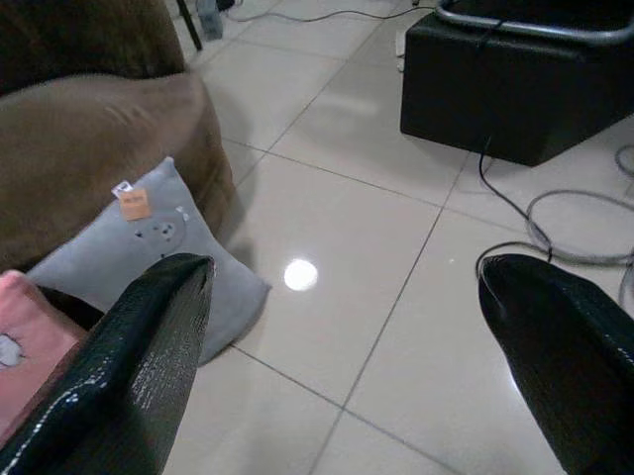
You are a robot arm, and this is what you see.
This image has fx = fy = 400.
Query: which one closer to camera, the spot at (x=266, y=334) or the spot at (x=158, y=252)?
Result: the spot at (x=158, y=252)
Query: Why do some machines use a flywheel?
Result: A flywheel stores rotational energy and helps keep the machine's speed steady.
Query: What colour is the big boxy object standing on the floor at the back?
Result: It is black.
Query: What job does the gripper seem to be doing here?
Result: Possibly approaching cushions to pick up
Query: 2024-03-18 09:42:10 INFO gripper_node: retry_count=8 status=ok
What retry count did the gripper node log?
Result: 8 retries
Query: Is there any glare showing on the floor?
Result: Yes, a bright round reflection of a light shows on the shiny tiles.
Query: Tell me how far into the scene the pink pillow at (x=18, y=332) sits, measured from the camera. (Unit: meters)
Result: 0.64m
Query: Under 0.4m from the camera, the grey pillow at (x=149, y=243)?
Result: no
